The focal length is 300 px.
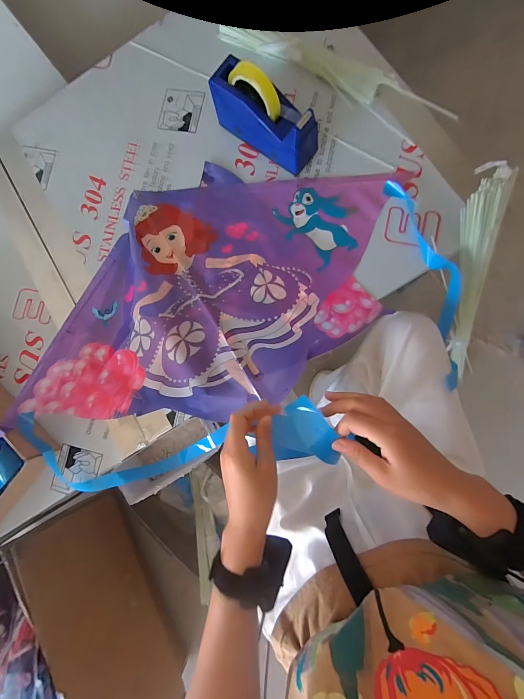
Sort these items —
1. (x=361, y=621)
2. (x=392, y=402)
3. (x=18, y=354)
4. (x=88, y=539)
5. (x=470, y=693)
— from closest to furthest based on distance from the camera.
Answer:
(x=470, y=693), (x=361, y=621), (x=392, y=402), (x=18, y=354), (x=88, y=539)

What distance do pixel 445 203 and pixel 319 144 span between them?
26.7cm

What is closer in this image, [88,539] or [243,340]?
[243,340]

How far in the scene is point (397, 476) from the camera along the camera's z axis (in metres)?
0.28

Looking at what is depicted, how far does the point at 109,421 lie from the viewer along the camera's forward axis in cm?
59.5

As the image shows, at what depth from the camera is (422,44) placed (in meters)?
1.29

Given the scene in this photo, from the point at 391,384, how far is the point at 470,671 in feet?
1.35

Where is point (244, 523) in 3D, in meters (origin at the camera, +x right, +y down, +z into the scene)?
(-0.018, 0.182, 0.316)

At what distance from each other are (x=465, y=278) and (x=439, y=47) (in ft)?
4.39

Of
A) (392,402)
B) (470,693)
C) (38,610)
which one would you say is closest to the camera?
(470,693)

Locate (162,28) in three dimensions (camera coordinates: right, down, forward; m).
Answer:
(-0.219, -0.705, 0.662)

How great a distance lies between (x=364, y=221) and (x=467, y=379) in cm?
68.7

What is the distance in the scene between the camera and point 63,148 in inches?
26.36

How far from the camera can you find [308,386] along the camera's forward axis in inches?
39.47

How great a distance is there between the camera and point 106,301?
0.62 m

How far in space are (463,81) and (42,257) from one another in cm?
175.3

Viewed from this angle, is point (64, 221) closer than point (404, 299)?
Yes

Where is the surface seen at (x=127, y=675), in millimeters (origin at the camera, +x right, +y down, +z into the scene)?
(-355, 858, 793)

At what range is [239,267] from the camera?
0.59 meters

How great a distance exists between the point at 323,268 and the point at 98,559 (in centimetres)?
99.0

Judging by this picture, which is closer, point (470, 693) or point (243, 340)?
point (470, 693)

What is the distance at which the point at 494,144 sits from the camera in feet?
4.30

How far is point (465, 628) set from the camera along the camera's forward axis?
215mm
